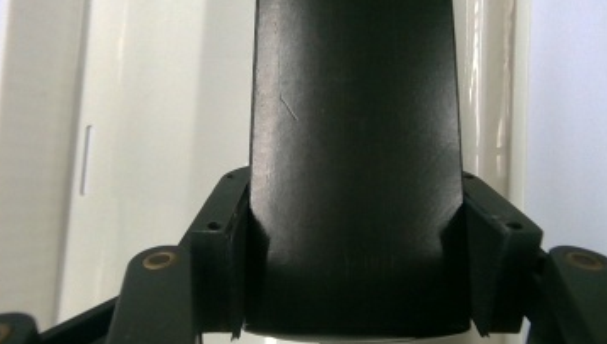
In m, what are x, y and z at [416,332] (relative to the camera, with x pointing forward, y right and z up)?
(0.079, 0.024, -0.035)

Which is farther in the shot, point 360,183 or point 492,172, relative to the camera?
point 492,172

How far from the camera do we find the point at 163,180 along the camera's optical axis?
176 millimetres

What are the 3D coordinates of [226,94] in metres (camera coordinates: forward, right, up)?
(0.173, -0.036, 0.037)

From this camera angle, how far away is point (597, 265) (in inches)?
2.51

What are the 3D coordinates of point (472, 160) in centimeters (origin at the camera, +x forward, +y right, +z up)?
(15.1, 7.0, 0.5)

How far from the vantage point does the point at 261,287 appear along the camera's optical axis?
82 mm

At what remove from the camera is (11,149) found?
0.159 m

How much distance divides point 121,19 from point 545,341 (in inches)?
8.31

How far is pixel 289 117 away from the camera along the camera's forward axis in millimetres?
87

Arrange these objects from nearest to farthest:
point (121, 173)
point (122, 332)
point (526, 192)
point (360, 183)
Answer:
1. point (122, 332)
2. point (360, 183)
3. point (526, 192)
4. point (121, 173)

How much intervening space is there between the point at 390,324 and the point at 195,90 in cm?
14.0

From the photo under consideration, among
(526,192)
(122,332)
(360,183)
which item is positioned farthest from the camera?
(526,192)

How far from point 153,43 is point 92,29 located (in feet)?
0.117

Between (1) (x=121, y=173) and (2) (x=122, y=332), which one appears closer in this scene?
(2) (x=122, y=332)

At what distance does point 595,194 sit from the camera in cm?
14.5

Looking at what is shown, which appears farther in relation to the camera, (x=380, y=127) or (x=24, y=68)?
(x=24, y=68)

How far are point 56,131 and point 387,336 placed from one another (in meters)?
0.180

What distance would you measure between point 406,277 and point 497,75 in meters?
0.112

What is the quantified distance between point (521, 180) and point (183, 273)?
14.1 cm

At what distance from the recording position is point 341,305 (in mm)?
80

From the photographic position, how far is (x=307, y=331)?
8.0 centimetres

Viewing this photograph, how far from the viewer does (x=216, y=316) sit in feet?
0.248
